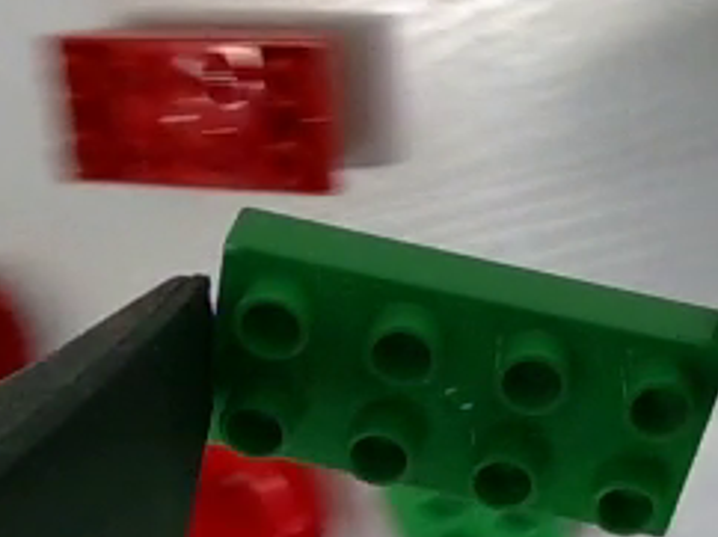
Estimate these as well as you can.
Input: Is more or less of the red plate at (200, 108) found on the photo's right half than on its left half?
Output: less
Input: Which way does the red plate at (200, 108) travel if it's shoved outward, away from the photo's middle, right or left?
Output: left
